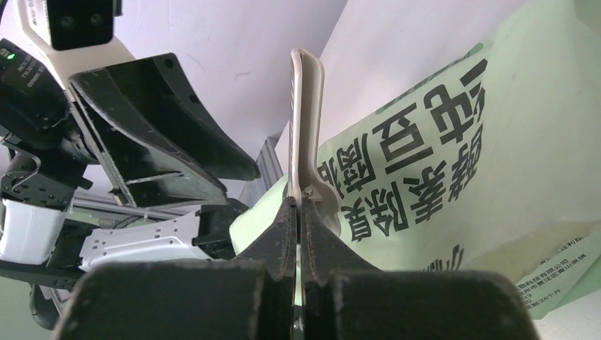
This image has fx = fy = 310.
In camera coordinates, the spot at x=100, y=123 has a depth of 0.199 meters.
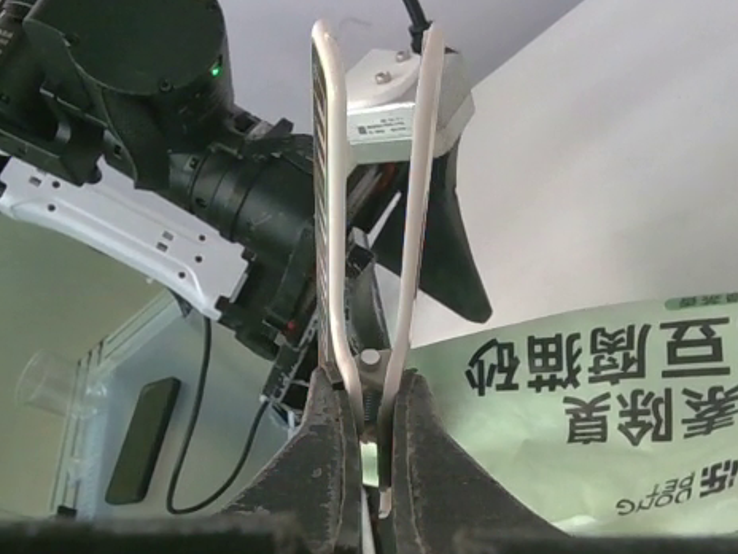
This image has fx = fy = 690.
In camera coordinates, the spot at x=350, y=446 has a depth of 0.101 meters.
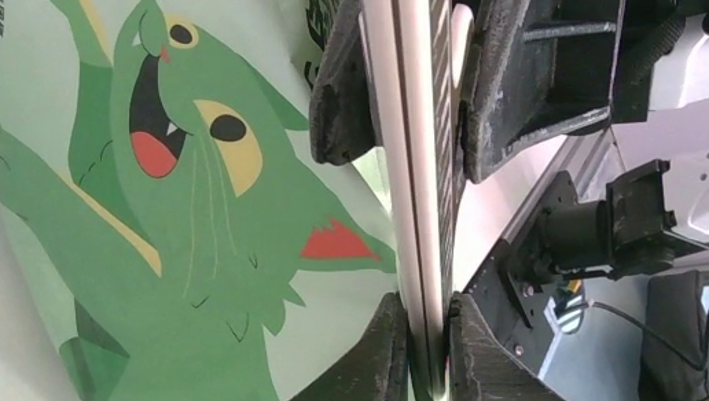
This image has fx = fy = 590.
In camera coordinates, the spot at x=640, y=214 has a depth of 0.467 meters.
